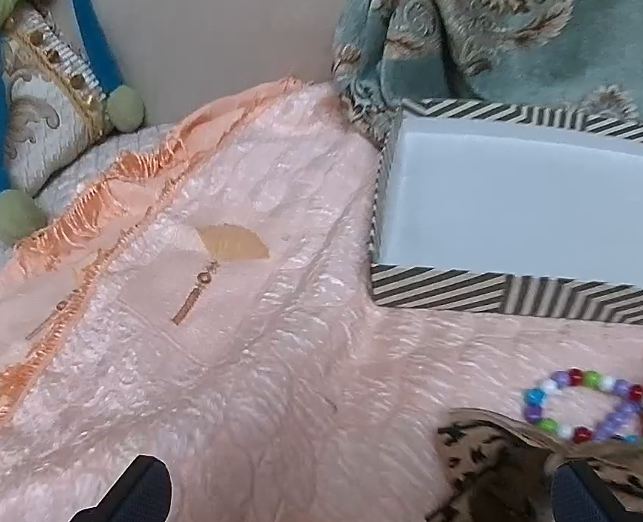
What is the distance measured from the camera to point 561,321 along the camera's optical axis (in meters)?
0.251

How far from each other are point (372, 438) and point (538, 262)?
17.2 centimetres

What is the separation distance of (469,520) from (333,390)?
0.095m

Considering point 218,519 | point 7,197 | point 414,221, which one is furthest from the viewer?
point 7,197

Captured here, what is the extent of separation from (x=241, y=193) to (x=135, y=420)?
0.233 meters

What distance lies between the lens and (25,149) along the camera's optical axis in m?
0.511

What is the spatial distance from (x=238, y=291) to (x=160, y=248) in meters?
0.091

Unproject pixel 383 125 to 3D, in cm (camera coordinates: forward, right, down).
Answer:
(44.3, 5.9, -13.7)

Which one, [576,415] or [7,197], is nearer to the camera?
[576,415]

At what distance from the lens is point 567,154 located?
38.1 centimetres

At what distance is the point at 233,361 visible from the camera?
22.2 cm

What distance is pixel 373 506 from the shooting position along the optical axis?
0.581ft

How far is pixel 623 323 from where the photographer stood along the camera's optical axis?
0.793 ft

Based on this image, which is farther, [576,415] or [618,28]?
[618,28]

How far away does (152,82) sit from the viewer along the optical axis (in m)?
0.659

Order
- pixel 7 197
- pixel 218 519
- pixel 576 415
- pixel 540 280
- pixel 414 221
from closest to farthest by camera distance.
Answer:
1. pixel 218 519
2. pixel 576 415
3. pixel 540 280
4. pixel 414 221
5. pixel 7 197

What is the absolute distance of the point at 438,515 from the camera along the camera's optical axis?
16.2 centimetres

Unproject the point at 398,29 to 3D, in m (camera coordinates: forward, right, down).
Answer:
(0.417, 0.071, -0.237)

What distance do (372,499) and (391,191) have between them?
0.778 ft

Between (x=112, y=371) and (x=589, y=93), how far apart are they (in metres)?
0.496

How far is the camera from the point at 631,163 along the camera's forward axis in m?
0.366

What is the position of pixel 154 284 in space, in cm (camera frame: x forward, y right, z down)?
(32.1, -12.2, 1.4)

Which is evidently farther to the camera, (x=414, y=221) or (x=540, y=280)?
(x=414, y=221)
